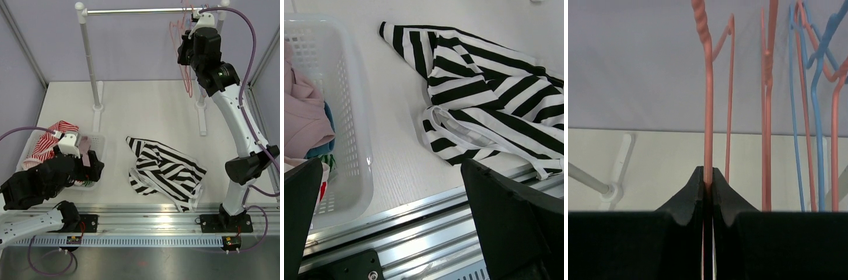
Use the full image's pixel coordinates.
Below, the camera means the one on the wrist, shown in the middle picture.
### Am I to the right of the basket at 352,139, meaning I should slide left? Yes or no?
Yes

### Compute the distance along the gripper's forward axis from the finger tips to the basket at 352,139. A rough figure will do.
4 inches

